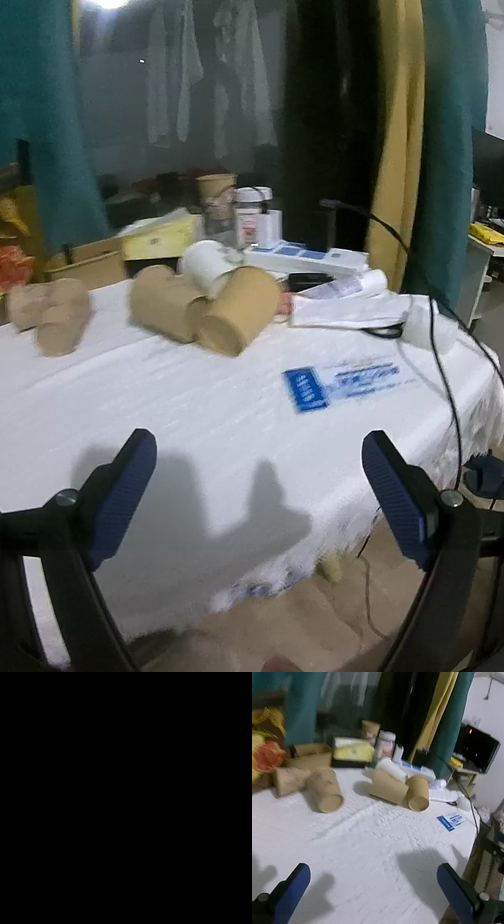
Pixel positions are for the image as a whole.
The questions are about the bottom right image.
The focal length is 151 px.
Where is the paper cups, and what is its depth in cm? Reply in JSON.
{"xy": [328, 793], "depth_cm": 28.7}
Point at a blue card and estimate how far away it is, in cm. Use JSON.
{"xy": [452, 821], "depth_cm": 39.6}
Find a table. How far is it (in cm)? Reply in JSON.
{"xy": [365, 850], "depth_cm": 27.3}
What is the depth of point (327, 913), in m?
0.178
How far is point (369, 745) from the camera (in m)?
0.455
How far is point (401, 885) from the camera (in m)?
0.235
